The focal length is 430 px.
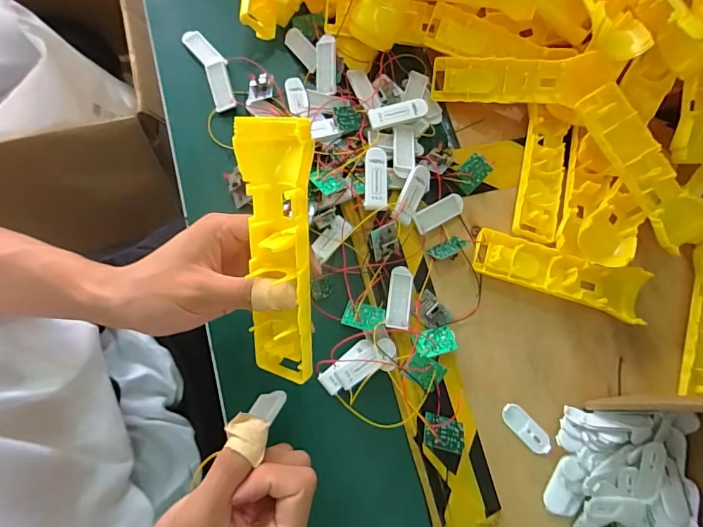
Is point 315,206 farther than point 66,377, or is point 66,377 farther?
point 315,206

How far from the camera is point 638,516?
355 mm

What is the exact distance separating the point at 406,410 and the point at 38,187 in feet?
2.317

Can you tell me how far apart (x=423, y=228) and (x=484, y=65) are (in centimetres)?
18.1

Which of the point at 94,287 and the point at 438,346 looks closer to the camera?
the point at 94,287

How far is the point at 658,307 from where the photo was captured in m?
0.425

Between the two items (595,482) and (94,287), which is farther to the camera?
(595,482)

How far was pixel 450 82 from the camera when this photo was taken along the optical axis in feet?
1.488

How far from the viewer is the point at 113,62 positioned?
118.7 cm

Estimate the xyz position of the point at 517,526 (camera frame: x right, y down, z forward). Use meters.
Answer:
(0.138, 0.218, 0.360)

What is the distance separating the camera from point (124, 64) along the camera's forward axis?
125.4 cm

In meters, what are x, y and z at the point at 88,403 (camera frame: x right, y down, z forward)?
(-0.225, 0.120, 0.372)

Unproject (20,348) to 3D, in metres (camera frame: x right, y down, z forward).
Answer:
(-0.257, 0.066, 0.338)

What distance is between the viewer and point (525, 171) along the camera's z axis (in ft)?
1.384

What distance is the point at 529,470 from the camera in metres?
0.372

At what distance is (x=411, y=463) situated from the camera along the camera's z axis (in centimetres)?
38.7

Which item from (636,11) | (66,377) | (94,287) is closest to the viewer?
(94,287)

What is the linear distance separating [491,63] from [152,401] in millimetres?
503

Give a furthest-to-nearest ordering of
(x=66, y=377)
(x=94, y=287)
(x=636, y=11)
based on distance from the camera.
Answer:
(x=636, y=11) → (x=66, y=377) → (x=94, y=287)

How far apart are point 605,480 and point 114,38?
1373 mm

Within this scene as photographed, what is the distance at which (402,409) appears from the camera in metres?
0.377

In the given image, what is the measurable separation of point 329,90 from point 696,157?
0.369 meters

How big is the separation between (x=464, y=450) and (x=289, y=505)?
18.4 centimetres
